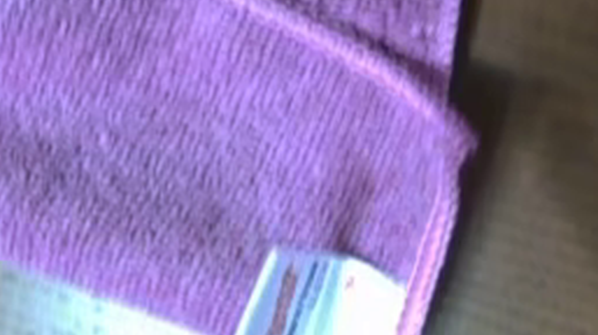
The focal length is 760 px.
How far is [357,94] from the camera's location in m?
0.152

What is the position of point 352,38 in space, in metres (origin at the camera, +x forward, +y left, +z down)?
(0.151, -0.011, -0.026)

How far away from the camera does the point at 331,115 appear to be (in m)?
0.155

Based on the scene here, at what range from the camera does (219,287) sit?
6.47 inches

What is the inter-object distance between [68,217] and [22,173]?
0.045 ft

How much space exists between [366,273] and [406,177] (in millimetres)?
21

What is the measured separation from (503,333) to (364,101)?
0.057 meters

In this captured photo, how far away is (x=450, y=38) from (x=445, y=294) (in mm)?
53

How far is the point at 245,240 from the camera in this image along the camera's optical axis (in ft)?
0.532

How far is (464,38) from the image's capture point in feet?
0.484

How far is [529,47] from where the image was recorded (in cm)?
14.4

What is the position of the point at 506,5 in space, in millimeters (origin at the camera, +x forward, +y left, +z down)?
(144, -41, -32)

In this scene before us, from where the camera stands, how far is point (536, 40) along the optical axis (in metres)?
0.143

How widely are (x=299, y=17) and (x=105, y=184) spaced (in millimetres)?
54

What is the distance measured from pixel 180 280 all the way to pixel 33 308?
3.8cm

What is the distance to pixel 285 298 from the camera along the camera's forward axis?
0.159 meters

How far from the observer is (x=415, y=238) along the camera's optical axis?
151 millimetres

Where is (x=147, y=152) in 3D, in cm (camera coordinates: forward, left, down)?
(16.7, 3.1, -0.3)
